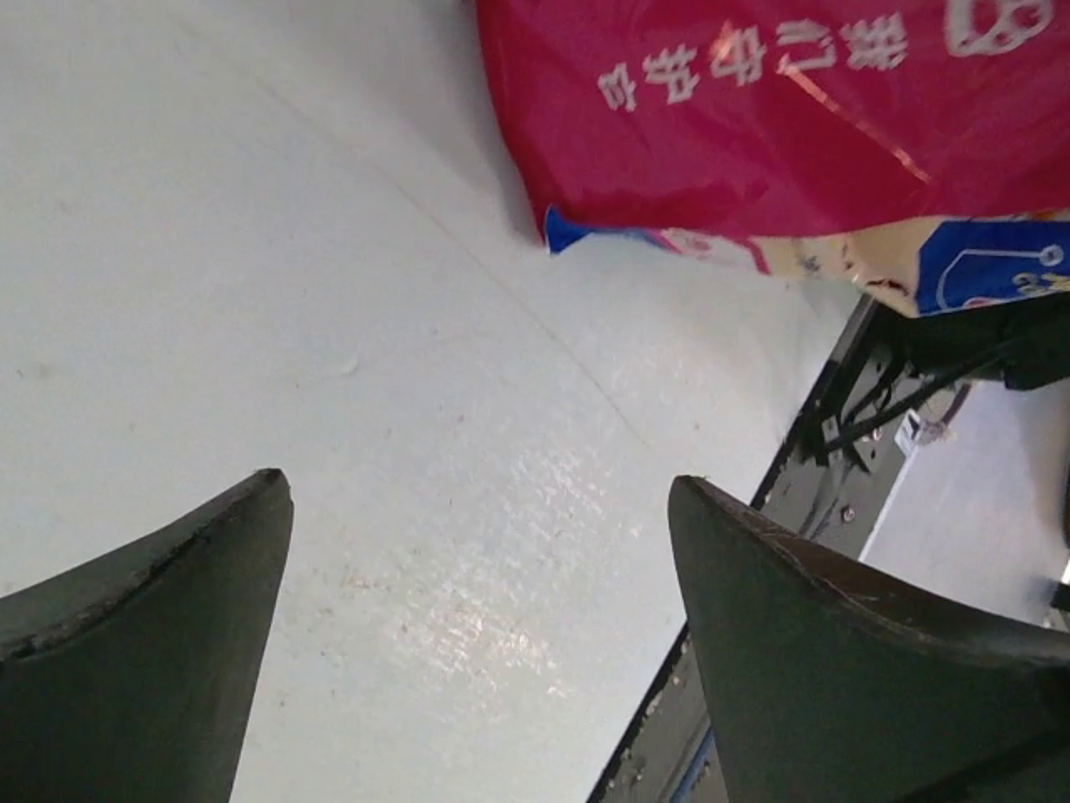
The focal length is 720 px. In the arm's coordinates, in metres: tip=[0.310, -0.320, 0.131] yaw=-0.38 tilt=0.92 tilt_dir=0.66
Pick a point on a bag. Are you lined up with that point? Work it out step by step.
Bag: at (927, 149)
Going straight down, the gripper lands at: (285, 419)
Offset right in the picture: about 0.134 m
Offset up in the picture: about 0.080 m
Picture right, in the arm's axes = (cos(yaw), sin(yaw)) = (cos(-0.38), sin(-0.38)) = (0.929, -0.371)
Picture up, in the arm's axes = (-sin(yaw), cos(yaw)) = (0.371, 0.929)
Move = offset right * picture right + offset up * picture up = 0.134 * (0.929, -0.371) + 0.080 * (0.371, 0.929) = (0.154, 0.025) m
New position = tip + move = (0.310, -0.320) + (0.154, 0.025) = (0.464, -0.295) m
Distance to move = sqrt(0.154^2 + 0.025^2) = 0.156 m
Lined up (within 0.02 m)? 0.156 >= 0.02, so no
